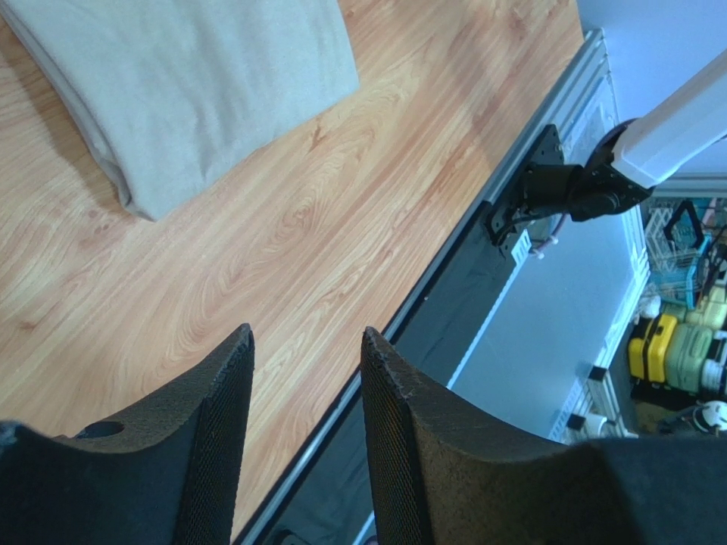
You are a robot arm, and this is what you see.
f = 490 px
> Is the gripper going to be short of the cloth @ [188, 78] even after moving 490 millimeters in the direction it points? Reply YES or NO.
NO.
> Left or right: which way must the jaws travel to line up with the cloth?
Left.
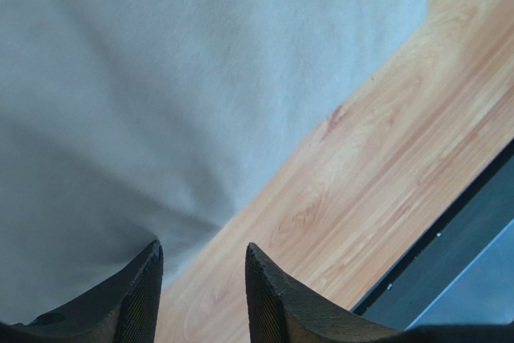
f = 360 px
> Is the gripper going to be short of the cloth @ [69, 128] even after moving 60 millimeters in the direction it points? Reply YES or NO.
NO.
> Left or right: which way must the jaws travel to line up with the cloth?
Left.
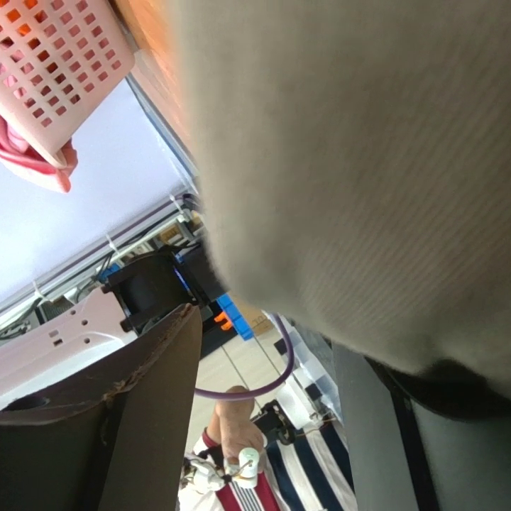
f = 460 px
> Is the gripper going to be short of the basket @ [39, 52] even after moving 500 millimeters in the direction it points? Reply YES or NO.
NO.
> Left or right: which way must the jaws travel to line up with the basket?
Left.
